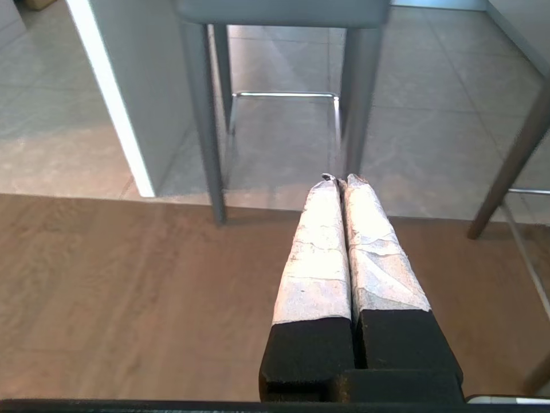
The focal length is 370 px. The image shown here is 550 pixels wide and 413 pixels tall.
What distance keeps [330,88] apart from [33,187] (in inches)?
43.79

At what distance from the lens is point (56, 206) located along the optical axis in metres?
1.073

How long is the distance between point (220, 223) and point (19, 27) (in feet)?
5.477

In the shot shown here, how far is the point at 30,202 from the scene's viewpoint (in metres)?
1.086

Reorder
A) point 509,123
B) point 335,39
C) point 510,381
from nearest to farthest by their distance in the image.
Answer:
1. point 510,381
2. point 509,123
3. point 335,39

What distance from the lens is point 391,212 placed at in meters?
1.041

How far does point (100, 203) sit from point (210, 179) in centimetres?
38.4

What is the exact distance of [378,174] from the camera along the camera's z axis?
115.4cm

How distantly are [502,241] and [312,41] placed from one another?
1.390 metres

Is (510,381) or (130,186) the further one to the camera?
(130,186)

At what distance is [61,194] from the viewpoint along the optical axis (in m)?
1.104

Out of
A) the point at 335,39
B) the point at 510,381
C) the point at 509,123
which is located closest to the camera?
the point at 510,381

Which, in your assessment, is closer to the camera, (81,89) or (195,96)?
(195,96)

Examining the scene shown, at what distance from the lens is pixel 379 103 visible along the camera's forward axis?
1.462 meters

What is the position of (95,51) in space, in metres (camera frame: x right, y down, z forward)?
(-0.363, -0.317, 0.788)

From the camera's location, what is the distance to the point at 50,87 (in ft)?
5.072

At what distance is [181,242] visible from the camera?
0.975 meters

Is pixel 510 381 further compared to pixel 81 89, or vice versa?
pixel 81 89

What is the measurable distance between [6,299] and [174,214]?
0.414 m

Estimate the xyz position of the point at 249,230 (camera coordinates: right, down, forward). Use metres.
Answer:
(-0.065, 0.064, 0.998)

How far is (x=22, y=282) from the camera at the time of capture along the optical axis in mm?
905

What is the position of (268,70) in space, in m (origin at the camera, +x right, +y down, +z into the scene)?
(-0.025, -0.605, 1.658)

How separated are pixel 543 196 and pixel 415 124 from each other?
49.8 centimetres
